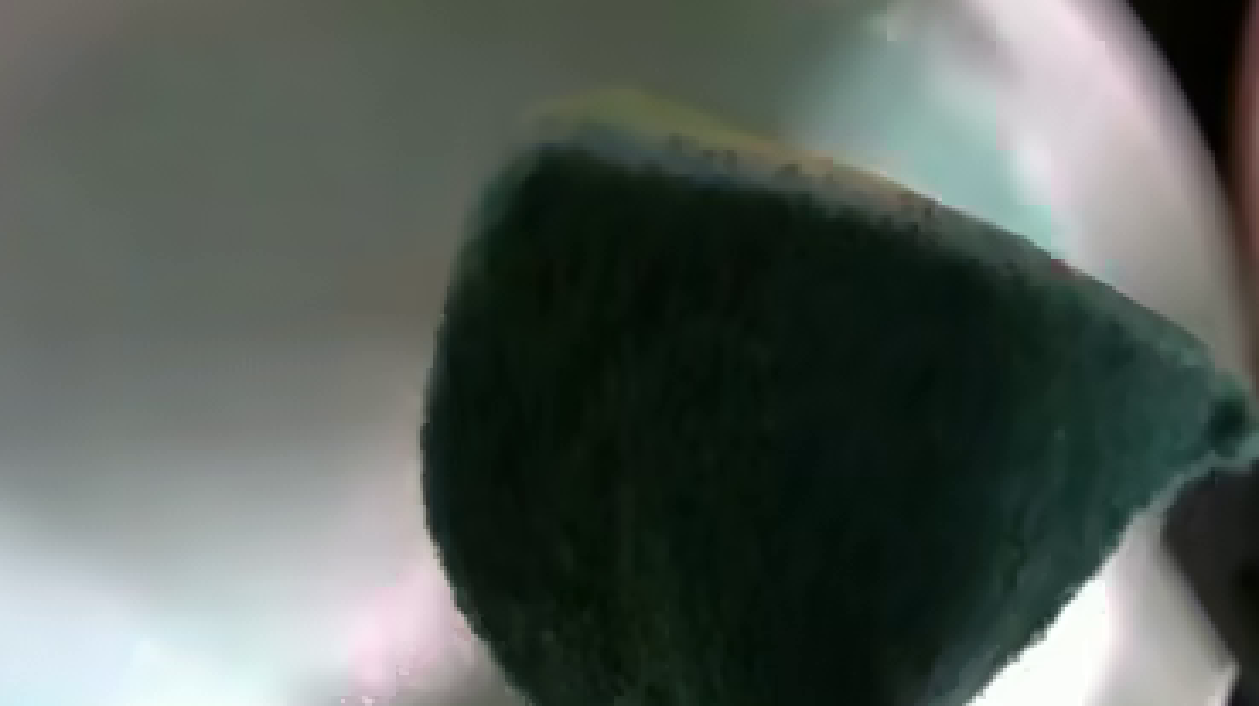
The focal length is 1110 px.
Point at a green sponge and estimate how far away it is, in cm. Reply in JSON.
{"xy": [813, 431], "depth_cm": 8.2}
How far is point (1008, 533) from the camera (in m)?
0.086
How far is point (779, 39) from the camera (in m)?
0.134
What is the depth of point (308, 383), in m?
0.118
